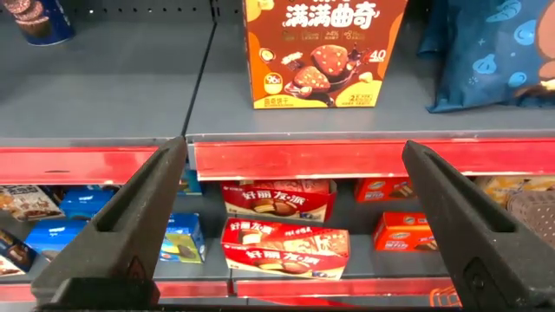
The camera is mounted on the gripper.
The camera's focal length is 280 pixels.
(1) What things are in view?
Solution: Snack boxes, packets, a can, shelves, gripper fingers
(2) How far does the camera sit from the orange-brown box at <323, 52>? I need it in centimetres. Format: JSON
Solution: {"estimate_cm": 26.4}
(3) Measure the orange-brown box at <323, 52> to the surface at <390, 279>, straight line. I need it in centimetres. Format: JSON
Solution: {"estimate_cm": 50.1}
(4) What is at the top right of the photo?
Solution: It is a soft packet with cartoon-like pictures printed on it.
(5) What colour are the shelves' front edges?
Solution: The front edges of the shelves are red.
